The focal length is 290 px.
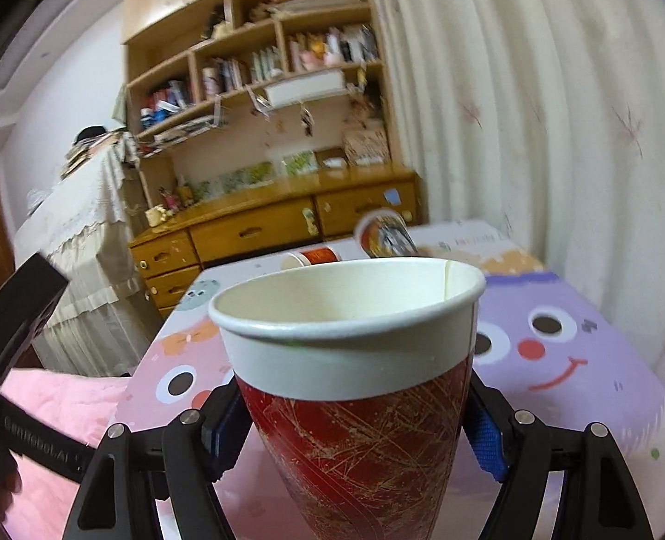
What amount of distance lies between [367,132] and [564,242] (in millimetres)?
1056

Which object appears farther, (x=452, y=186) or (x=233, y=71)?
(x=233, y=71)

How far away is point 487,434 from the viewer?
67 mm

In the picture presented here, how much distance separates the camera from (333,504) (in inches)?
2.74

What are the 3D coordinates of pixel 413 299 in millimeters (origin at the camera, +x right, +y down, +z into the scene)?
(34, 12, 116)

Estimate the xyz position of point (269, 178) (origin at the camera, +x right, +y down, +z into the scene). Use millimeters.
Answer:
(-340, -486, 1440)

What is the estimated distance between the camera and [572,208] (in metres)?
0.289

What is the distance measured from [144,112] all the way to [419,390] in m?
1.674

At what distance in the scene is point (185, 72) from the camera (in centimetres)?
101.0

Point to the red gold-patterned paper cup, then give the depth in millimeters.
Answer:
(359, 415), 59 millimeters

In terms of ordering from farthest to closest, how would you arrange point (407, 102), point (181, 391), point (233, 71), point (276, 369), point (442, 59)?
point (233, 71) → point (407, 102) → point (442, 59) → point (181, 391) → point (276, 369)

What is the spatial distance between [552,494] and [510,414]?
0.169 metres

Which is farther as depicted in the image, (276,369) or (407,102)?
(407,102)

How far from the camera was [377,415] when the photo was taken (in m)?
0.059

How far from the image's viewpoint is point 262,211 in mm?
970

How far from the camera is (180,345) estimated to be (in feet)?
1.293

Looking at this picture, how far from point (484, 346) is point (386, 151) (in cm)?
117.1

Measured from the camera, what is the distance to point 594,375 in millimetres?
186
